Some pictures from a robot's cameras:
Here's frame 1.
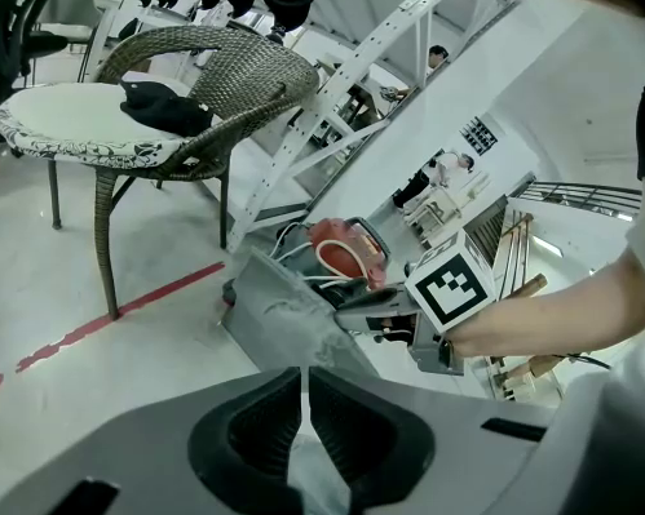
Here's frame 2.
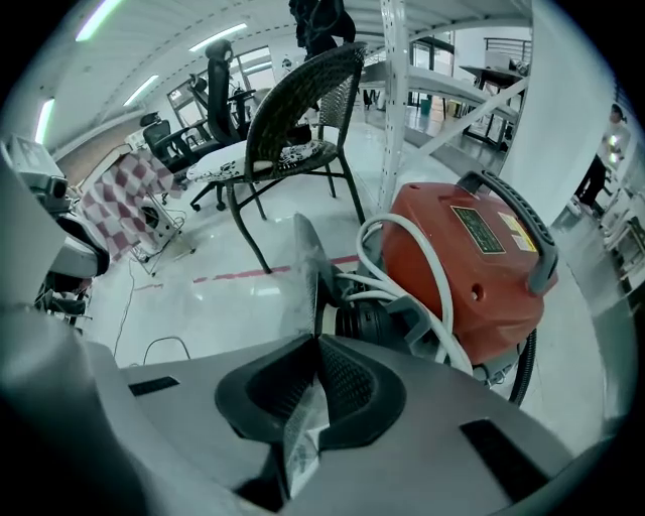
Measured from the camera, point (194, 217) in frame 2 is one hundred centimetres away.
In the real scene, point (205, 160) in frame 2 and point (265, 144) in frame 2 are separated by thirty-one centimetres, point to point.
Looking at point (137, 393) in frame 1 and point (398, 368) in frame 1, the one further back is point (398, 368) in frame 1.
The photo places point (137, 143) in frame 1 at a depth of sixteen centimetres.
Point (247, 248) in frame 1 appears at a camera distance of seventy-eight centimetres.
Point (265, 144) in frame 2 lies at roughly twenty-four centimetres from the camera.
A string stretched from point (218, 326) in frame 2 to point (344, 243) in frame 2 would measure sixty-two centimetres.
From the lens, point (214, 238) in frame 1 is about seventy centimetres away.
